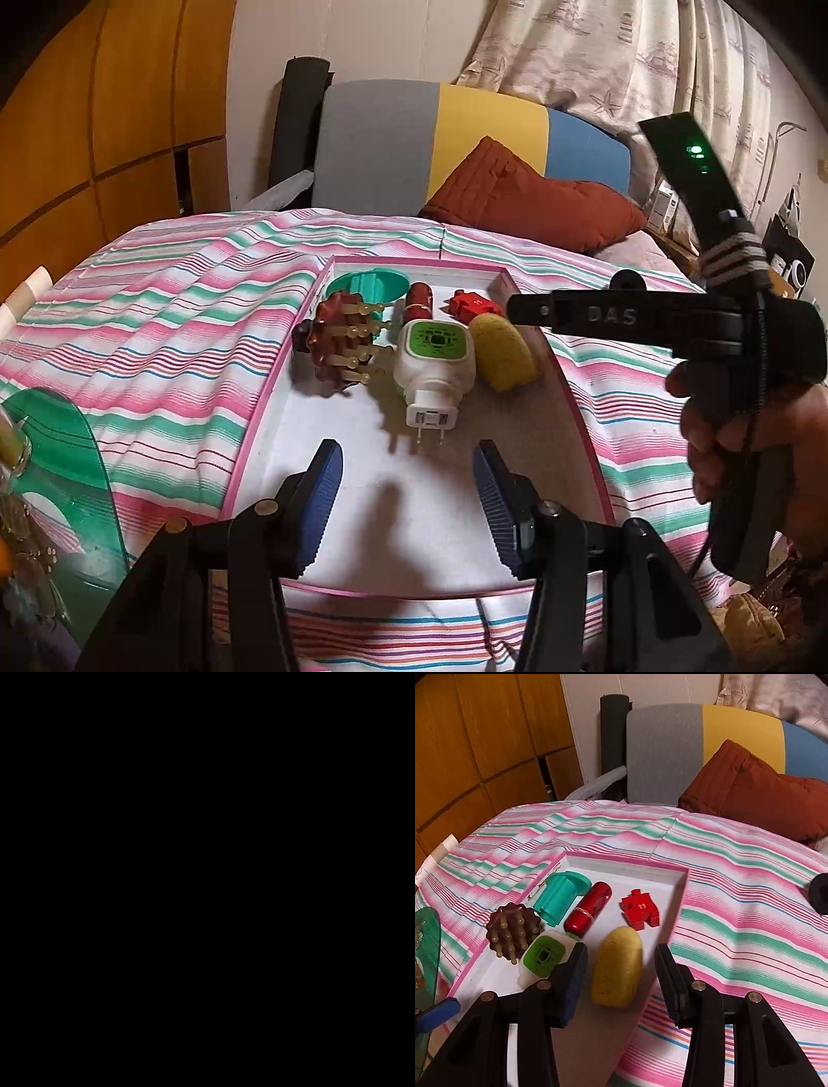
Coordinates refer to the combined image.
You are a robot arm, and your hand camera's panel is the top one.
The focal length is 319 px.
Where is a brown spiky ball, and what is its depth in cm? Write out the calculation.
Position in the image: (342, 347)
Opposite edges: (323, 380), (351, 293)
Size in the image = √((351 − 323)² + (380 − 293)²) = 91 px
True size ≈ 5.8 cm
Depth = focal length × true size ÷ size in the image = 319 × 5.8 ÷ 91 = 20.3 cm
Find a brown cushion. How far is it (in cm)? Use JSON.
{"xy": [534, 207], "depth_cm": 55.3}
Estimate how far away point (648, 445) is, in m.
0.197
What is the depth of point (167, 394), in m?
0.193
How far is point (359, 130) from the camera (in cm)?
81.2
